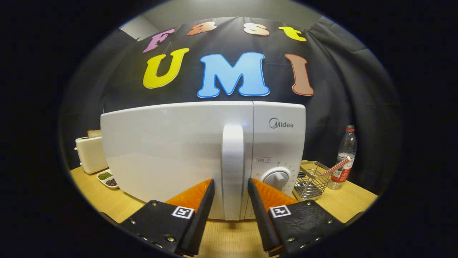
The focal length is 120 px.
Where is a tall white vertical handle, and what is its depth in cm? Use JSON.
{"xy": [233, 149], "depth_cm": 10.3}
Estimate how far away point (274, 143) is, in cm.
13.3
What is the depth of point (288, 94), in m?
0.484
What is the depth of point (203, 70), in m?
0.493
